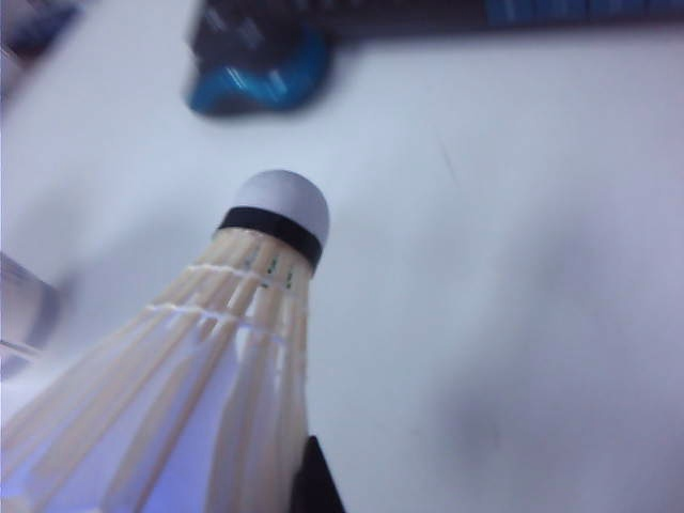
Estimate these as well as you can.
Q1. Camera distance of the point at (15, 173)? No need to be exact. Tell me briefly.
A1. Around 37 cm.

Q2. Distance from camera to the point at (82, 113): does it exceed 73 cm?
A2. No.

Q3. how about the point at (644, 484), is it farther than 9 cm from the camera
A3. Yes.

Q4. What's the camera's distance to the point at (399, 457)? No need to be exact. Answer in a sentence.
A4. It's roughly 16 cm from the lens.

